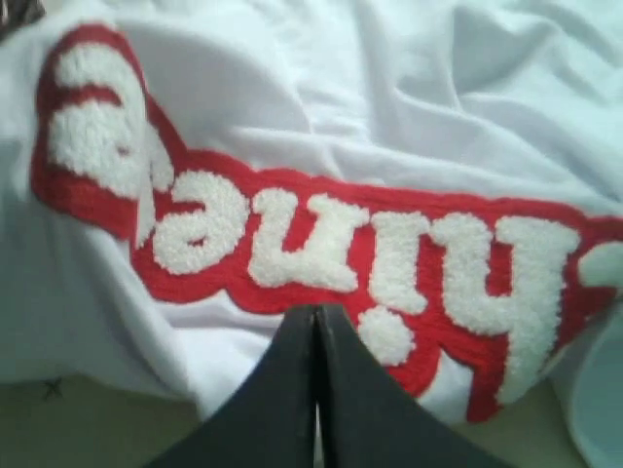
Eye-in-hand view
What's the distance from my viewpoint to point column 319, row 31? The depth is 30.1 cm.
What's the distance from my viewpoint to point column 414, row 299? The depth is 16.4 cm.
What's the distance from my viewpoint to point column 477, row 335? The depth is 15.7 cm.
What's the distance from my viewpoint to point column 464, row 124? The depth is 23.0 cm.
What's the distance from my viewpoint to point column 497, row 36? The depth is 32.5 cm.
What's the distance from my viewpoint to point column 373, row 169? The depth is 20.2 cm.
